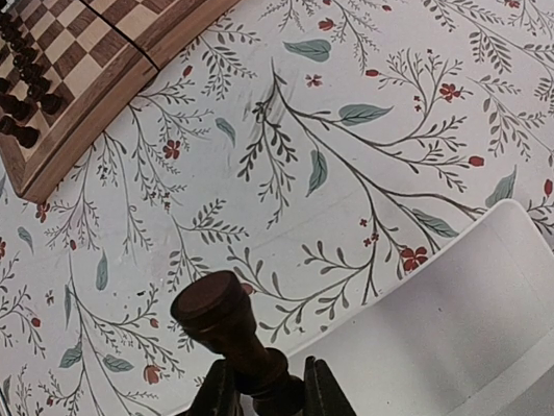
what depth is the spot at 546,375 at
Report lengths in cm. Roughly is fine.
14 centimeters or so.

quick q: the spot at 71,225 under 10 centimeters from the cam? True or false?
False.

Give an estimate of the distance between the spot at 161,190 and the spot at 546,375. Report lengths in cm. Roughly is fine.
Around 26 centimeters.

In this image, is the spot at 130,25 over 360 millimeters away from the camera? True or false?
False.

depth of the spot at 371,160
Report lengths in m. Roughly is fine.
Its depth is about 0.20 meters.

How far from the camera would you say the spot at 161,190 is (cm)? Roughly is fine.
22 centimeters from the camera.

